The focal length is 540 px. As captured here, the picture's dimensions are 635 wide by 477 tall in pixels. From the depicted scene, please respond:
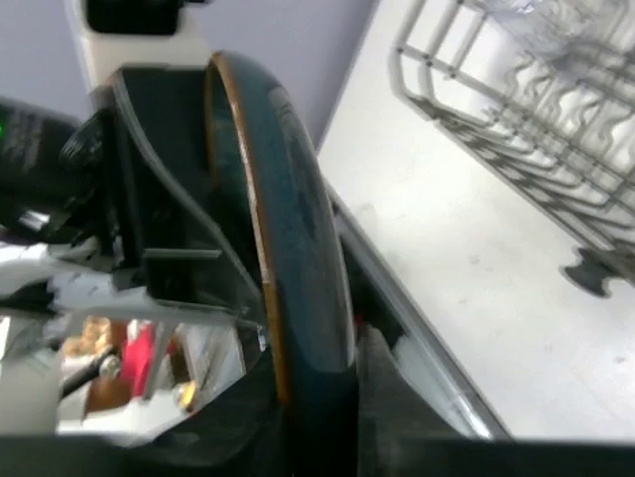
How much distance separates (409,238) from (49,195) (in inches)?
15.04

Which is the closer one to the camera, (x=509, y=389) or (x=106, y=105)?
(x=106, y=105)

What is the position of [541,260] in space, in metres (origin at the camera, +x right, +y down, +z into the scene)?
(0.181, 0.017, 0.418)

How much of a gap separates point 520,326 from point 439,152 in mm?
213

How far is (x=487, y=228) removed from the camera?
0.48 meters

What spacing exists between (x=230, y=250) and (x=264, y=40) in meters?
0.63

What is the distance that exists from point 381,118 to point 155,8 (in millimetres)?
464

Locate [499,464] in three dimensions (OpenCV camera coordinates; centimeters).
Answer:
(1.1, 1.4, 3.1)

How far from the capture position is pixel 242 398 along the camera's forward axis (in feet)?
0.30

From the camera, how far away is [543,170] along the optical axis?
42.8cm

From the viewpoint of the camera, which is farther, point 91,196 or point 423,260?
point 423,260

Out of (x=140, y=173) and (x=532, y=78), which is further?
(x=532, y=78)

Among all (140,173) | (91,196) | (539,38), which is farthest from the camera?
(539,38)

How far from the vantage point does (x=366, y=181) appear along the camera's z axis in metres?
0.68

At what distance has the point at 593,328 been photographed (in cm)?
36.6

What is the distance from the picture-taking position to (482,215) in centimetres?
48.7

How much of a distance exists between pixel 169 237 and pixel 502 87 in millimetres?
372

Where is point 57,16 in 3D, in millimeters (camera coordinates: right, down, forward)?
(-304, -260, 660)

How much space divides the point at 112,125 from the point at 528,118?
344mm

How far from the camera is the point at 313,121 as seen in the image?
2.769 feet

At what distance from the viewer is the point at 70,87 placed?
2.300 feet

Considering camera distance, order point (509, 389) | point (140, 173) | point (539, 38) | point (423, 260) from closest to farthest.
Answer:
1. point (140, 173)
2. point (539, 38)
3. point (509, 389)
4. point (423, 260)

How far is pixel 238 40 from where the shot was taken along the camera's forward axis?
29.64 inches
